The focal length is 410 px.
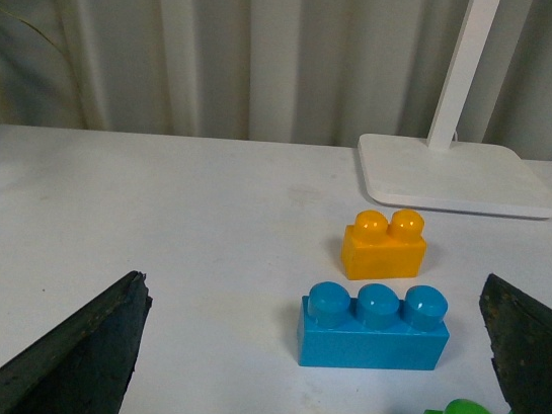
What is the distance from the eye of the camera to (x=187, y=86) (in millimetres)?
595

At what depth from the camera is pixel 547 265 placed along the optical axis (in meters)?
0.39

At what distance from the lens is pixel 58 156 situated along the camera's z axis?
52.6 cm

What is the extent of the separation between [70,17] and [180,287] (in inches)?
17.80

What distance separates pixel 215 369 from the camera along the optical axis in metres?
0.28

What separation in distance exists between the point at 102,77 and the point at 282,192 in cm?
34.1

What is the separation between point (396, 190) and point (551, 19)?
354mm

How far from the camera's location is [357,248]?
1.107 ft

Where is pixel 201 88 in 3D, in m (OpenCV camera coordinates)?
(-0.111, -0.175, 0.599)

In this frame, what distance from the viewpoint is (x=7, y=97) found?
628 millimetres

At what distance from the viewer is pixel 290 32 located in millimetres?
557

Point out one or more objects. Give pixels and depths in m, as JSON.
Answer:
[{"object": "yellow block", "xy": [385, 244], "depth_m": 0.341}]

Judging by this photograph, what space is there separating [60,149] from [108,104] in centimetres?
11.7

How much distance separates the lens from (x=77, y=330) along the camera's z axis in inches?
2.93

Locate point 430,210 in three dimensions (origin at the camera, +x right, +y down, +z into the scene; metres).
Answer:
(0.178, 0.003, 0.465)

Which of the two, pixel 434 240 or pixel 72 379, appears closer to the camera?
pixel 72 379

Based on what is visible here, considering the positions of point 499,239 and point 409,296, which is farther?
point 499,239

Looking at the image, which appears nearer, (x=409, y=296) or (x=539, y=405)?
(x=539, y=405)
